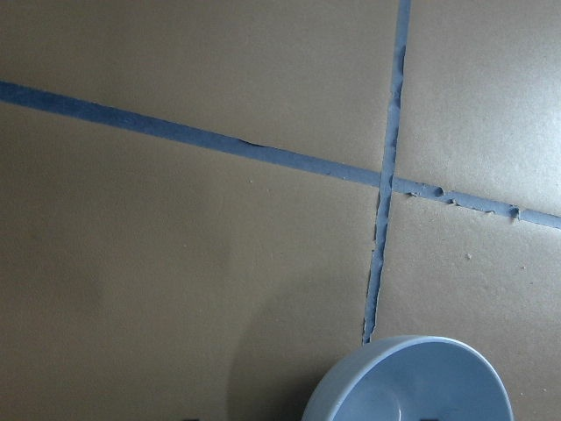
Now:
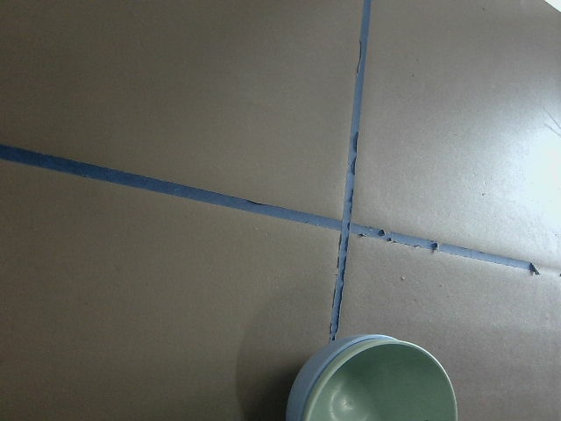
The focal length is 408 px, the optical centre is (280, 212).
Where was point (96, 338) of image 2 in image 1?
[0, 339]
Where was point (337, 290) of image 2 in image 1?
[373, 273]
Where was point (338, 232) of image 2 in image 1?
[376, 190]
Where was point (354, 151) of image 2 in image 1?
[400, 73]
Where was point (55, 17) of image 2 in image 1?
out of view
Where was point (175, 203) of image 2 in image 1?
[125, 140]
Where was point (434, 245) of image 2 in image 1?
[514, 211]
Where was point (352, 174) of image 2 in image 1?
[397, 106]
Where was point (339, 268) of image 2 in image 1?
[377, 242]
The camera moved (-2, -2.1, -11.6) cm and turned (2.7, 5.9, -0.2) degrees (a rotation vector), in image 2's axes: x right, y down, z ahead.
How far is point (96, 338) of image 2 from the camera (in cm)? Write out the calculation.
Same point in image 1: (0, 339)
Lens distortion: small
Without the rotation = (0, 339) rotated by (-2.7, -5.9, 0.2) degrees = (-73, 371)
Shift in x = -73 - 96 = -169 px
Pixels from centre = -73 - 280 = -353 px
Depth = (focal length * move right - pixels from centre * move ahead) / shift = (408 * (-2) - (-353) * (-11.6)) / (-169) = (-816 - 4094.8) / (-169) = -4910.8 / (-169) = 29.1 cm
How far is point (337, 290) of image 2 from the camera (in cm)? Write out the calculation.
Same point in image 1: (373, 273)
Lens distortion: small
Without the rotation = (373, 273) rotated by (-2.7, -5.9, 0.2) degrees = (330, 292)
Shift in x = 330 - 337 = -7 px, too small to triangulate
Depth ~ 38.8 cm
